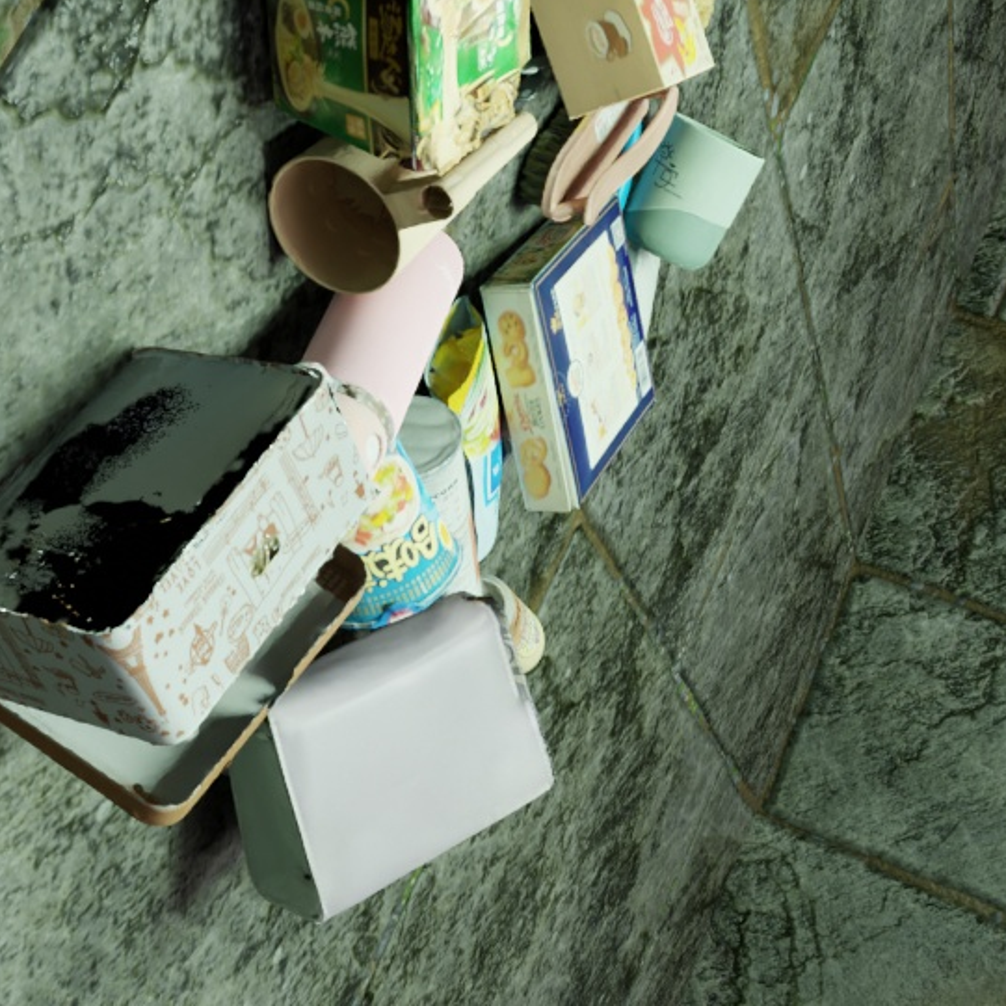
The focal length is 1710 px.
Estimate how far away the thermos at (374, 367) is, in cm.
95.6
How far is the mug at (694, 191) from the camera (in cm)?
138.3
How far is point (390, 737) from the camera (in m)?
1.050
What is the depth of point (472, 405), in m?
1.202
